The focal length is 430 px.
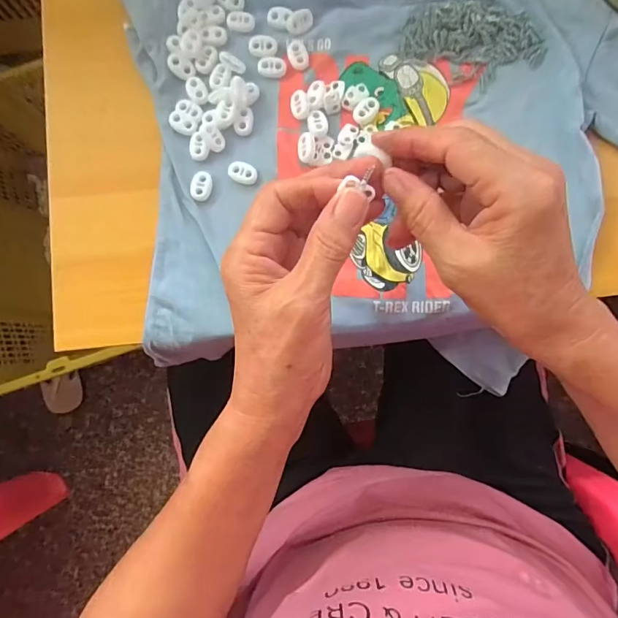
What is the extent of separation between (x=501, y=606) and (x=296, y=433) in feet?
0.473

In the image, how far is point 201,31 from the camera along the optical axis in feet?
1.115

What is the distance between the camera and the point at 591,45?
0.330 metres

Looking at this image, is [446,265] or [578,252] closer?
[446,265]

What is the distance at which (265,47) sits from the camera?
341mm

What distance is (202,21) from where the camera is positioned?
34.2 cm

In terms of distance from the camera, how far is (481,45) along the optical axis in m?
0.336

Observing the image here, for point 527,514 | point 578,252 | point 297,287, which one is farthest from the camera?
point 527,514

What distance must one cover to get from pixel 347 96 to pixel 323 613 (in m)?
0.340

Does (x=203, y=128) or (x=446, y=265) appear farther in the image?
(x=203, y=128)

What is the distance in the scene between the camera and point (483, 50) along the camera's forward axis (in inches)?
13.23

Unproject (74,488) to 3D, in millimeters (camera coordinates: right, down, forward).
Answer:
(-458, 351, 847)

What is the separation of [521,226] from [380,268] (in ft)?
0.440

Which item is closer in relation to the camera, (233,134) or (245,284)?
(245,284)

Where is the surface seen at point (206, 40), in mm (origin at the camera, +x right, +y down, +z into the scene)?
(-81, -211, 341)

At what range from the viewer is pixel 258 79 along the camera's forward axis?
13.49 inches

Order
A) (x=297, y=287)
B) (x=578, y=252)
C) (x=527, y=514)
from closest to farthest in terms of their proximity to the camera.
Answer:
1. (x=297, y=287)
2. (x=578, y=252)
3. (x=527, y=514)

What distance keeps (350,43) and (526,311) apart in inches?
10.16

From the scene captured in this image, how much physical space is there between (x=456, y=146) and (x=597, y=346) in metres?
0.122

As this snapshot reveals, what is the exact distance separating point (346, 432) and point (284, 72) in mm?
385

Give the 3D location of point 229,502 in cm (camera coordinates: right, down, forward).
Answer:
(-4.5, 11.0, 24.6)

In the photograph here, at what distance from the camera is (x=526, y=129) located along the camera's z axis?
1.083 ft

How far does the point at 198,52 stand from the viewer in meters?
0.339
